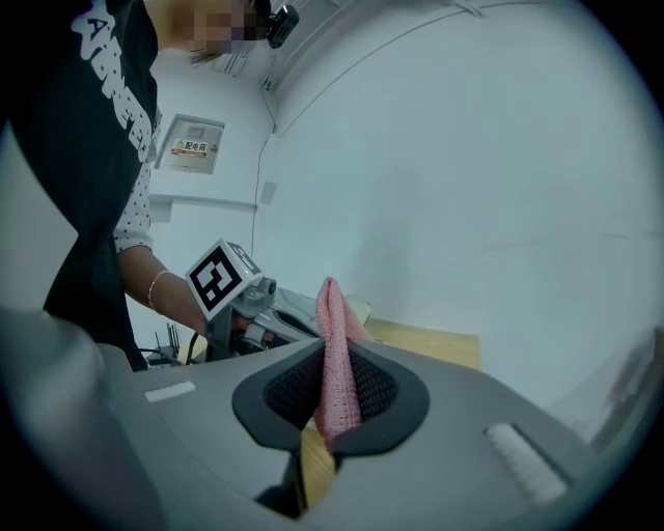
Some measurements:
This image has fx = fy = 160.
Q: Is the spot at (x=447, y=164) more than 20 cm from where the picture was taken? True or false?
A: true
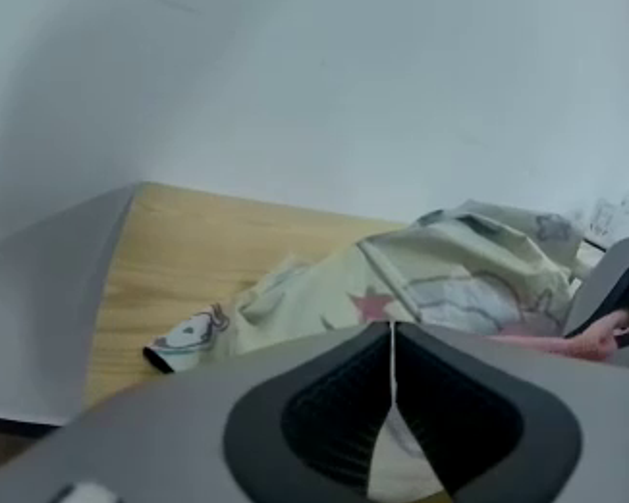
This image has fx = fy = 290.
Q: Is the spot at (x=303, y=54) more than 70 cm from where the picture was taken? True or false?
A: false
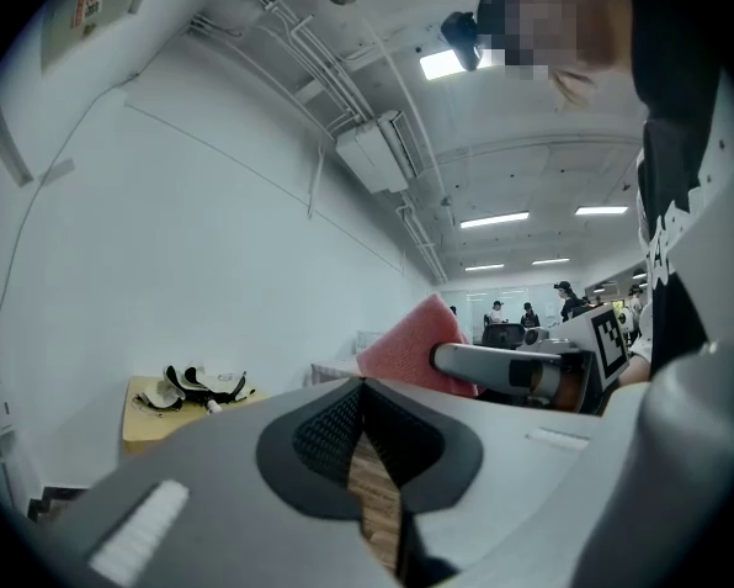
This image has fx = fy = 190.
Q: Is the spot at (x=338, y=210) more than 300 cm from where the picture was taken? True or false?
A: false
